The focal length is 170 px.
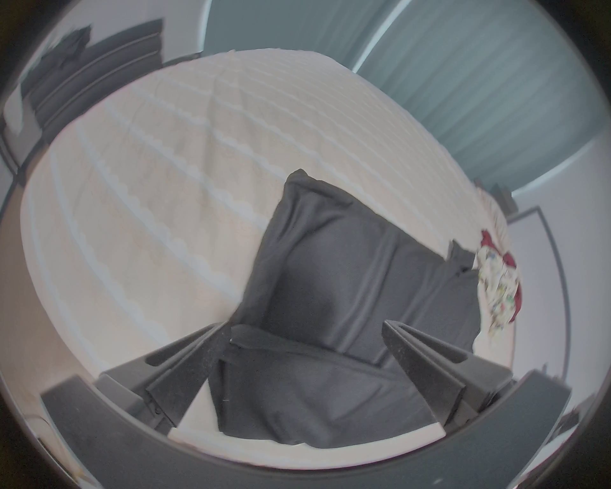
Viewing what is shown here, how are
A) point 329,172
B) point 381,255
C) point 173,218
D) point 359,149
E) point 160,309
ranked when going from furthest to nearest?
point 359,149, point 329,172, point 381,255, point 173,218, point 160,309

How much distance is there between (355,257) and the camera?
0.208 metres

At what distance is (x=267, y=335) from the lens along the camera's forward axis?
13.5 centimetres

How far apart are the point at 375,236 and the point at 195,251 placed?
0.229 meters

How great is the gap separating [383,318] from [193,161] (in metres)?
0.321

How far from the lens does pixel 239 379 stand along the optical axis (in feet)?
0.379

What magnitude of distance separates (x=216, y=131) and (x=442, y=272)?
46.4 centimetres

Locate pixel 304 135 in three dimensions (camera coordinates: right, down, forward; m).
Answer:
(0.000, -0.196, 0.263)

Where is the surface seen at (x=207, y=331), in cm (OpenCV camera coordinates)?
(-5.2, 4.6, 7.4)

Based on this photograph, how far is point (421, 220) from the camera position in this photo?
31.4 cm

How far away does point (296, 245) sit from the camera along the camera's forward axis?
184mm

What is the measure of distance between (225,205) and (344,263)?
0.155 metres

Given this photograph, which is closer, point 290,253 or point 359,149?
point 290,253

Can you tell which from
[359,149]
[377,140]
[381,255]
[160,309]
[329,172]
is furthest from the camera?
[377,140]

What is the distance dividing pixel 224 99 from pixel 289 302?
0.365 m

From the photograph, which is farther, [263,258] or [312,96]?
[312,96]

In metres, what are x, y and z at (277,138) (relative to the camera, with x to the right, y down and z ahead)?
(-0.044, -0.172, 0.237)

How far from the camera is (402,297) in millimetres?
216

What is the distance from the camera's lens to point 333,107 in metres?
0.351

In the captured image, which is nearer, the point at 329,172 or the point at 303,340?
the point at 303,340

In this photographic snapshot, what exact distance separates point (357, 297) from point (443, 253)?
28.7 cm

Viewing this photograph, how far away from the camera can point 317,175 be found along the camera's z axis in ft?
0.780

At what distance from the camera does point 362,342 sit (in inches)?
6.78
